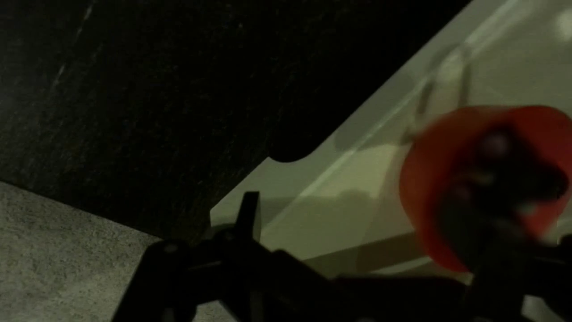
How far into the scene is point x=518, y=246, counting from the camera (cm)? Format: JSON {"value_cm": 11}
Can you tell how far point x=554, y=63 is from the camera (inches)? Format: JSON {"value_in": 9}
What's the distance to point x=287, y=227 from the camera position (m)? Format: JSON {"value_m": 0.24}
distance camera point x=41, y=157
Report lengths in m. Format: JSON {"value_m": 0.26}
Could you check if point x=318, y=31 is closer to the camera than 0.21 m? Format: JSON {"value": false}
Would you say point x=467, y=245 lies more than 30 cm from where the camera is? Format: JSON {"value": false}
